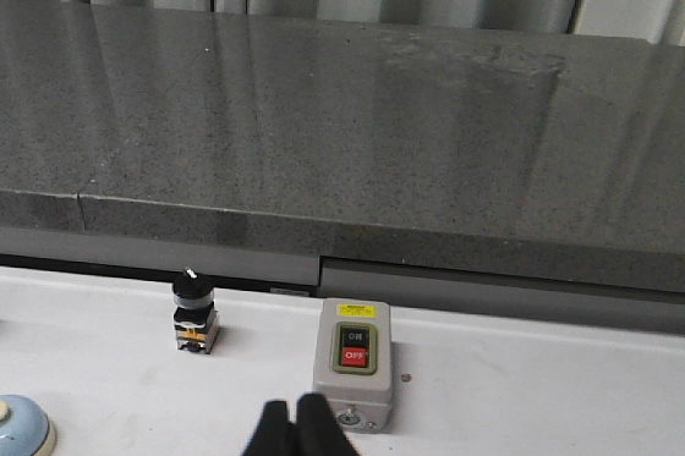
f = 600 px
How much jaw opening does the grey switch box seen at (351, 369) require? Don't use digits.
Fifty-seven millimetres
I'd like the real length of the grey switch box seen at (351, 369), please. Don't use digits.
One hundred seven millimetres
